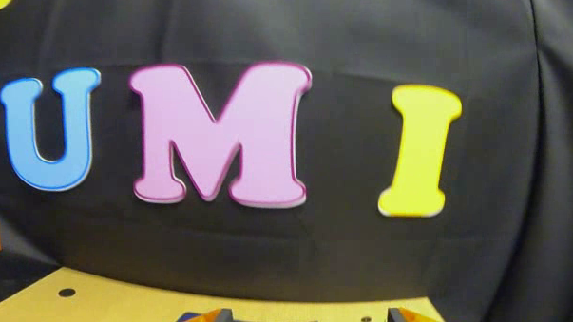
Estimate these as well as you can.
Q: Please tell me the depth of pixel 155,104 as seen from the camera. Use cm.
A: About 56.1 centimetres.
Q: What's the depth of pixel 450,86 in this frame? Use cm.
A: The camera is 58.4 centimetres from pixel 450,86.
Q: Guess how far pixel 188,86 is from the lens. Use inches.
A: Somewhere near 22.1 inches.
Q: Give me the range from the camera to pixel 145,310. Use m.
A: Around 0.612 metres.
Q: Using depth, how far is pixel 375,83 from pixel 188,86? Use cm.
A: Close to 37.1 centimetres.
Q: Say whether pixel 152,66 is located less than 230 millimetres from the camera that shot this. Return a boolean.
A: false
